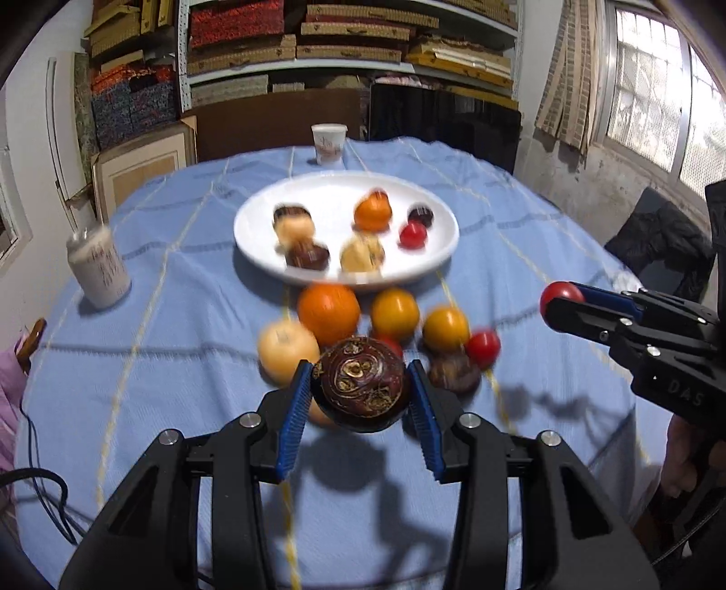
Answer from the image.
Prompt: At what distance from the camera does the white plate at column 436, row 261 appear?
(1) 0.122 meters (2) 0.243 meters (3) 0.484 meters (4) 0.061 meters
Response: 2

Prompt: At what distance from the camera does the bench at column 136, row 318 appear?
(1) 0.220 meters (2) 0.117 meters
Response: 1

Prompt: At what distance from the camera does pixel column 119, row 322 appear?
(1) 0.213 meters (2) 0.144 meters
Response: 1

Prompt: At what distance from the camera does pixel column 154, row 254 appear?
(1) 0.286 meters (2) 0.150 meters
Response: 1

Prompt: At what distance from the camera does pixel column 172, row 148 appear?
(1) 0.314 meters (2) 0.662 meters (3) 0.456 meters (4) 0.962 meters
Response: 4

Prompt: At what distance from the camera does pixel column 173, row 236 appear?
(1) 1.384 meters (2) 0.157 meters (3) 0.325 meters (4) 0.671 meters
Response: 3

